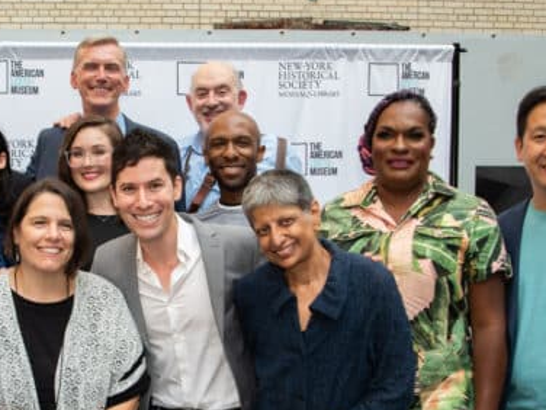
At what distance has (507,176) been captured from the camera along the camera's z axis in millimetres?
6574

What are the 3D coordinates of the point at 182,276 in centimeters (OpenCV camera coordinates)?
(-31, 25, 288)

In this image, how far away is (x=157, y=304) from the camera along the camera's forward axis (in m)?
2.87

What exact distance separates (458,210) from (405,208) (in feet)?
0.58

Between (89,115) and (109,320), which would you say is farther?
(89,115)

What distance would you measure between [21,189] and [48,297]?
1.12 metres

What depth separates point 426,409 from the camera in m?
2.90

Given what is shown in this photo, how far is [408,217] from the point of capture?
9.84 feet

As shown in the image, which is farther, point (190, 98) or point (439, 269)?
point (190, 98)

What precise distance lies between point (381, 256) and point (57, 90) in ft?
11.5

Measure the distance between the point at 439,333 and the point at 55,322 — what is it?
4.26ft

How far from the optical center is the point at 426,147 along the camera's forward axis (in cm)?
301

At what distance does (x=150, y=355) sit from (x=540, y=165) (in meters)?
1.51

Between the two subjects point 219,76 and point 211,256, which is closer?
point 211,256

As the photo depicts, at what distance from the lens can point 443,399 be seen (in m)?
2.89

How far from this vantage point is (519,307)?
3074 mm

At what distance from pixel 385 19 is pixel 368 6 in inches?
9.7

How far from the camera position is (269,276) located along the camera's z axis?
276cm

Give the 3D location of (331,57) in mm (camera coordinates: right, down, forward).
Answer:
(391, -1009, 6000)

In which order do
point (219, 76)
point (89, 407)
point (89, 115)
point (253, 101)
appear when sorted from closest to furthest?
point (89, 407) < point (89, 115) < point (219, 76) < point (253, 101)

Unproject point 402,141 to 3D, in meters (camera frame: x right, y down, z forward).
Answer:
(0.44, -0.21, 2.98)

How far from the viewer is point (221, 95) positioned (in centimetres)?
437

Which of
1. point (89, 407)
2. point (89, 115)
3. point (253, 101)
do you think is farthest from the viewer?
point (253, 101)
